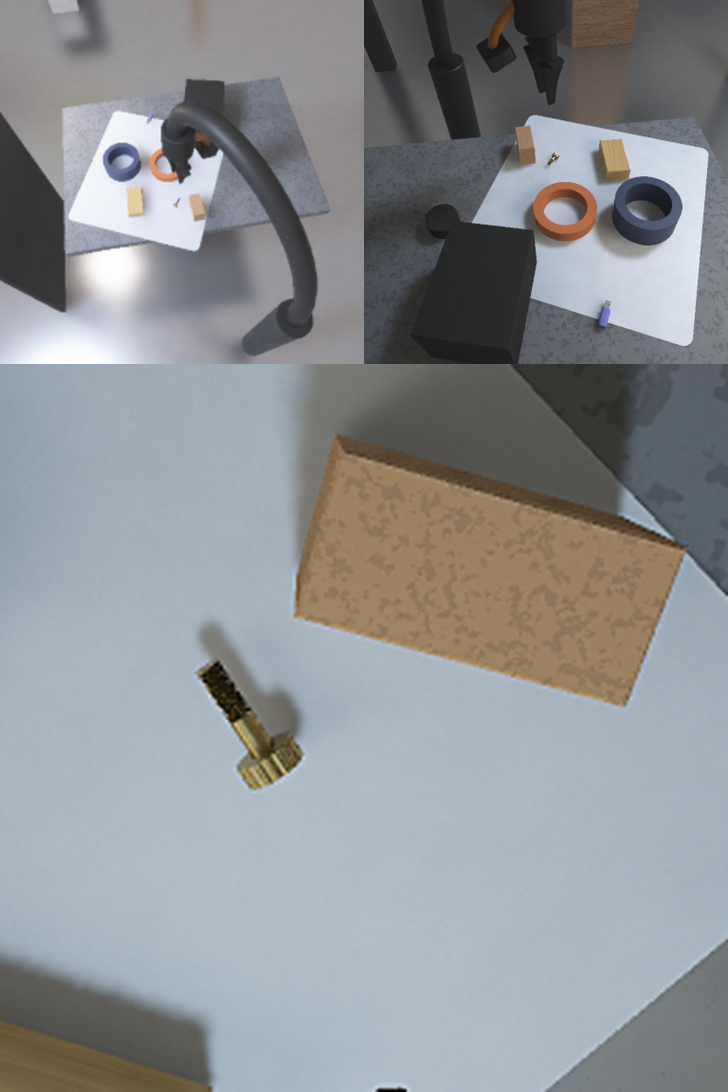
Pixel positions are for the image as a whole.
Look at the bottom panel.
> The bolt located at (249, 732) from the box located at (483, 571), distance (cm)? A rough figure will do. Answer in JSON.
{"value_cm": 7}
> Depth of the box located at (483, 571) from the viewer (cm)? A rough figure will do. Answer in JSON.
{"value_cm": 20}
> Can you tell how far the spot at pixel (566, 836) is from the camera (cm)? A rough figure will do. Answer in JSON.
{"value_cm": 26}
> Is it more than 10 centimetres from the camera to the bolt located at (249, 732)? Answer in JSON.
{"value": true}
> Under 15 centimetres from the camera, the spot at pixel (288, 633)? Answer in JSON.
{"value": false}
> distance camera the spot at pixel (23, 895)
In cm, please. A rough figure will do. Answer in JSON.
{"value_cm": 26}
